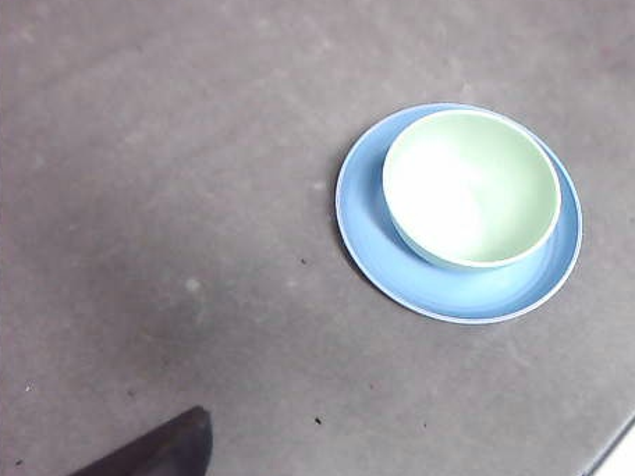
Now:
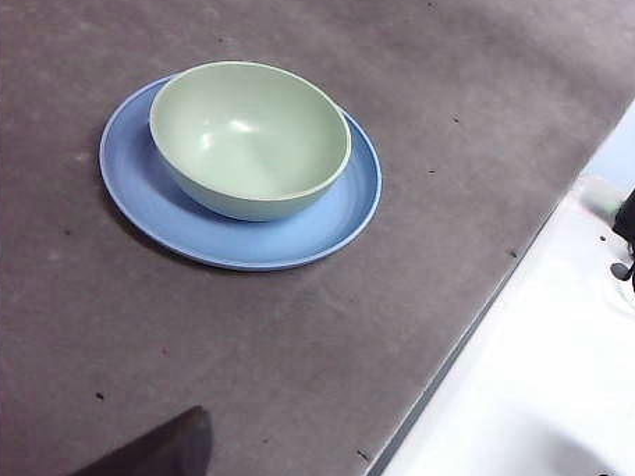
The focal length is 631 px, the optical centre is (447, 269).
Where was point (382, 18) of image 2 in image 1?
[605, 34]
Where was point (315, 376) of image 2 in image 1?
[494, 430]
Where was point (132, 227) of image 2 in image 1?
[354, 260]
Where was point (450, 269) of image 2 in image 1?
out of view
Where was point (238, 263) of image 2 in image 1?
[441, 313]
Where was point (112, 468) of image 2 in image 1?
on the gripper
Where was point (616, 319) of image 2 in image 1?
out of view
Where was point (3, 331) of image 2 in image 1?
[249, 351]
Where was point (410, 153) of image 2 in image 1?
[612, 198]
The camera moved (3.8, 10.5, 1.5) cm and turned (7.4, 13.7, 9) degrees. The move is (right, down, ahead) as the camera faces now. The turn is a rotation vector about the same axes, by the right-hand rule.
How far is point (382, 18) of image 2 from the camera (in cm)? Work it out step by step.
Same point in image 1: (605, 34)
Lens distortion: small
Without the rotation = (605, 34) rotated by (-7.4, -13.7, -9) degrees = (418, 119)
Shift in y = 119 − 18 = 101 px
Pixels from centre = 119 − 269 = -150 px
Depth = (focal length × move down − pixels from centre × move ahead) / shift = (631 × 10.5 − (-150) × 1.5) / 101 = (6625.5 − (-225)) / 101 = 6850.5 / 101 = 67.8 cm
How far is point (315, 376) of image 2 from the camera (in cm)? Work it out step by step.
Same point in image 1: (494, 430)
Lens distortion: small
Without the rotation = (494, 430) rotated by (-7.4, -13.7, -9) degrees = (374, 524)
Shift in y = 524 − 376 = 148 px
Pixels from centre = 524 − 269 = 255 px
Depth = (focal length × move down − pixels from centre × move ahead) / shift = (631 × 10.5 − 255 × 1.5) / 148 = (6625.5 − 382.5) / 148 = 6243 / 148 = 42.2 cm
